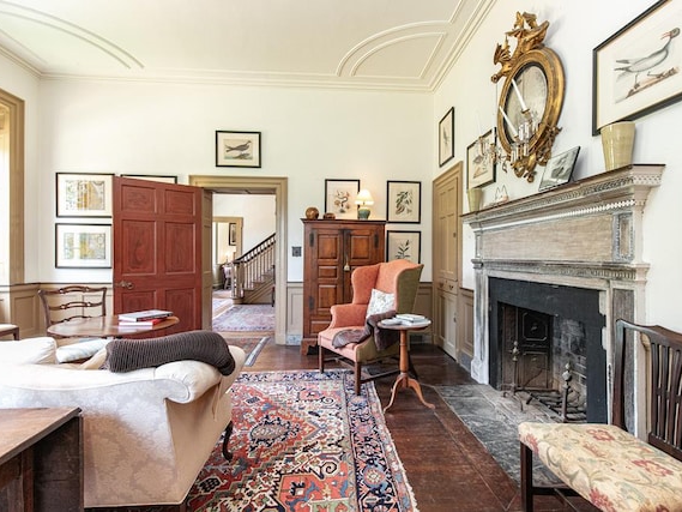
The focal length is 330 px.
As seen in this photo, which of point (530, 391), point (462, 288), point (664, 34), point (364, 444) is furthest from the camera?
point (462, 288)

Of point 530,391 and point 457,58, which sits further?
point 457,58

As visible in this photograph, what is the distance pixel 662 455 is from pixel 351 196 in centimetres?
391

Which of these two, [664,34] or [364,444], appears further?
[364,444]

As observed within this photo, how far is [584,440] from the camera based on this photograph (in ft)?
4.48

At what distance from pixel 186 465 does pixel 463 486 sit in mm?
1397

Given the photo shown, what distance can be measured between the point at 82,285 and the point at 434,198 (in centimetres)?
486

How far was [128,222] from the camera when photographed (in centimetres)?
392

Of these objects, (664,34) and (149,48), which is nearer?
(664,34)

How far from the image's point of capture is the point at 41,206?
4411 mm

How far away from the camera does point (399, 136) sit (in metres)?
4.68

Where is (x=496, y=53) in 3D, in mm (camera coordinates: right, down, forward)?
(1264, -1638, 2674)

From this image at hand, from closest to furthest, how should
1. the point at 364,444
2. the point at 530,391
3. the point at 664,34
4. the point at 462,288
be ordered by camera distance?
1. the point at 664,34
2. the point at 364,444
3. the point at 530,391
4. the point at 462,288

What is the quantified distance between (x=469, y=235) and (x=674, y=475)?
104 inches

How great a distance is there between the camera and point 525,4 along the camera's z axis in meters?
2.53

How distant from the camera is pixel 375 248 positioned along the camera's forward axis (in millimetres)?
4206

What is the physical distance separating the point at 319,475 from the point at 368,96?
448 centimetres

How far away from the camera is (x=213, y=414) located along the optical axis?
1.73m

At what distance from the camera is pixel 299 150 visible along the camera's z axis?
463cm

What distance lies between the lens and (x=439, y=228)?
4.50 meters

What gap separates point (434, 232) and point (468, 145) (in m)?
1.39

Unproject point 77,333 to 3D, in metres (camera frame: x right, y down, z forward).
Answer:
(-1.98, 0.59, 2.55)

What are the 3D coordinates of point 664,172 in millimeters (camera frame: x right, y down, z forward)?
(1485, -384, 1499)
